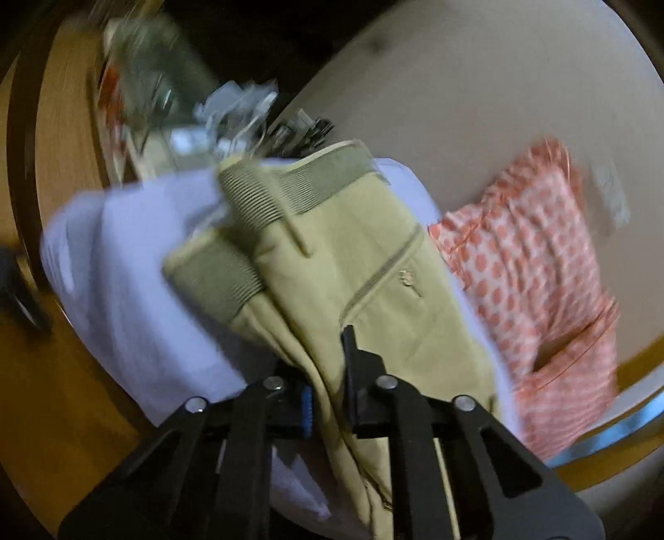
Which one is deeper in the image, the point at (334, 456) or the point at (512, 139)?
The point at (512, 139).
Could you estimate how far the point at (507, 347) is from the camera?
40.0 centimetres.
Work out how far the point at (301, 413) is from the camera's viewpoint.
7.0 centimetres.
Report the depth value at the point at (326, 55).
38.5 centimetres.
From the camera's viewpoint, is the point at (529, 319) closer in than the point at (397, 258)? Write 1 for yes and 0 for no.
0
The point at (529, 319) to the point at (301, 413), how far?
54.7 centimetres.
